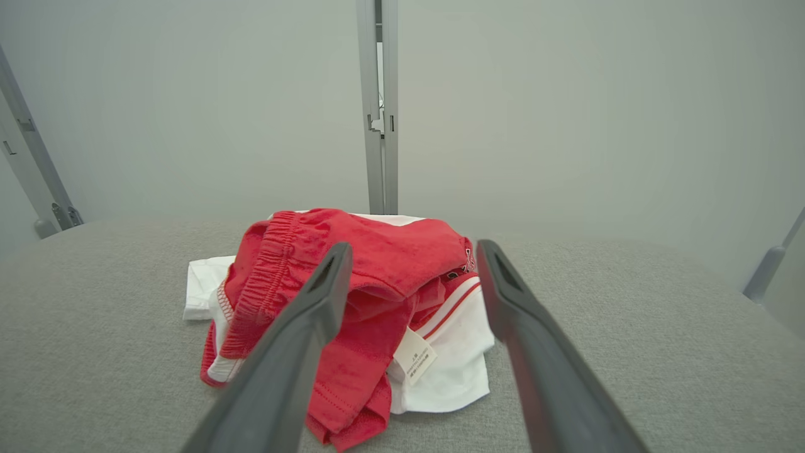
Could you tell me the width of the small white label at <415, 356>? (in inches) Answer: 1.0 in
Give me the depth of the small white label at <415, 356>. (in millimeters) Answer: 211 mm
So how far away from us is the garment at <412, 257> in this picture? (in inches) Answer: 8.1 in
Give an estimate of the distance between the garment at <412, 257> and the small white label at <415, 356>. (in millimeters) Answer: 69 mm
